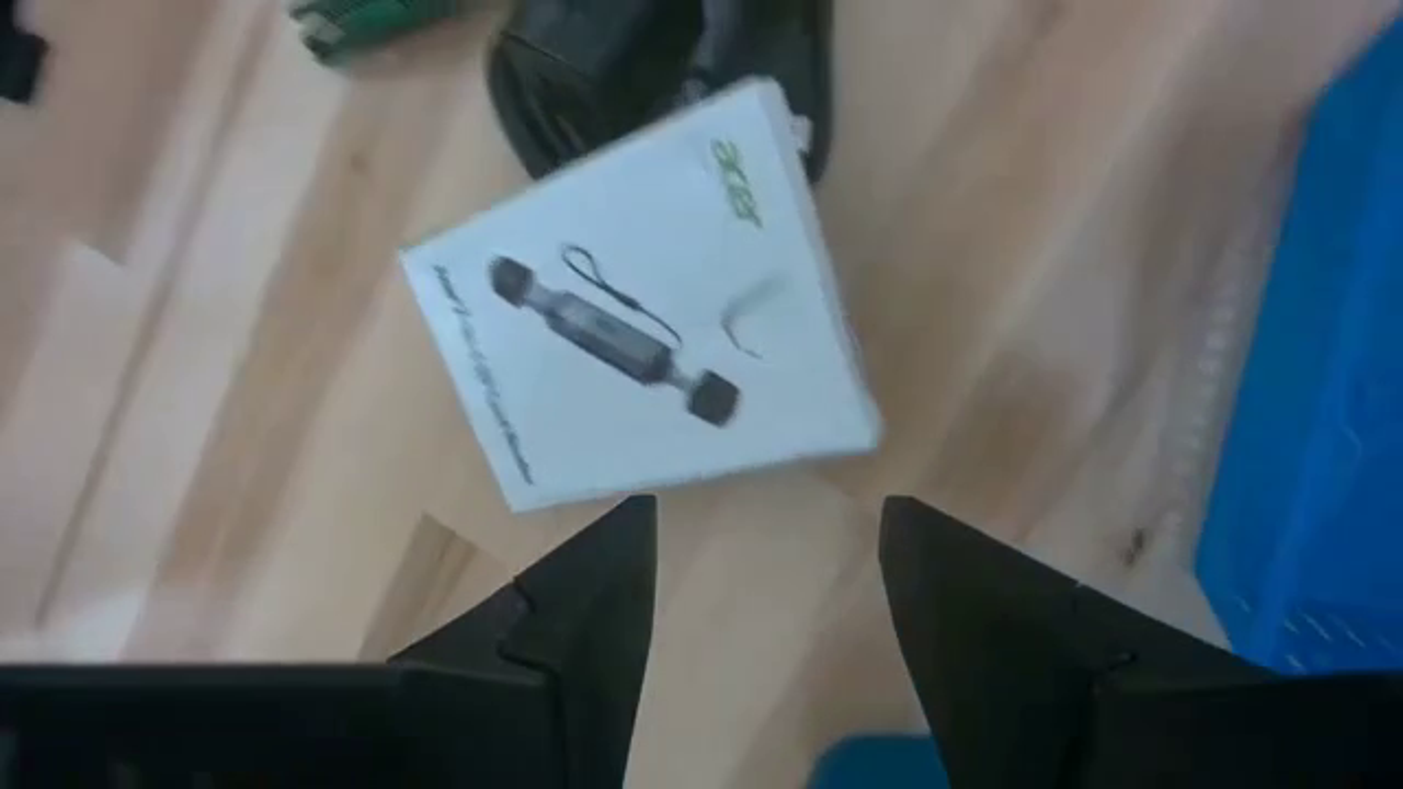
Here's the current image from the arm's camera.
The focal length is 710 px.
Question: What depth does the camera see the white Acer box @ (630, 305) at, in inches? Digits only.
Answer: 6.9

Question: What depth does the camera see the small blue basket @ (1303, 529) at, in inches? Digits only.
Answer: 5.3

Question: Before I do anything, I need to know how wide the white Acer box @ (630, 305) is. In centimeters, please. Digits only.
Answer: 8.3

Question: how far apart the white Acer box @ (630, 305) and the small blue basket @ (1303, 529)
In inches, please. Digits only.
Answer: 5.8

